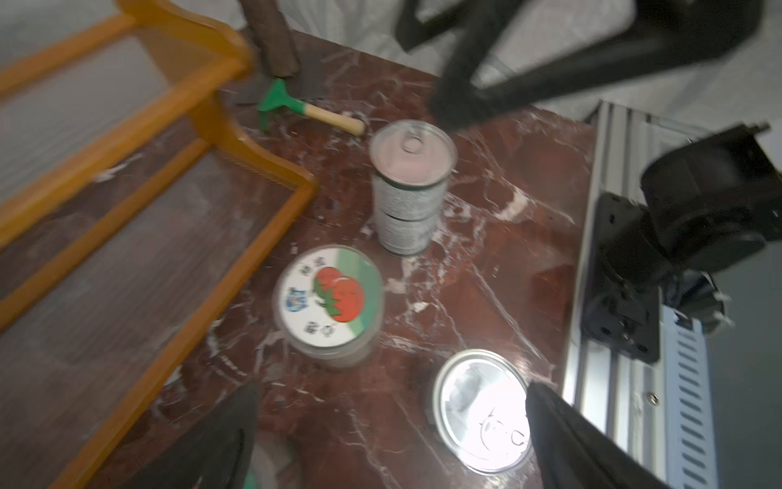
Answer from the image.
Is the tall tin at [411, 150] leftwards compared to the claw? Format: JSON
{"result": false}
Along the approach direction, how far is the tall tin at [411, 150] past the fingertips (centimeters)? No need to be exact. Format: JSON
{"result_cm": 19}
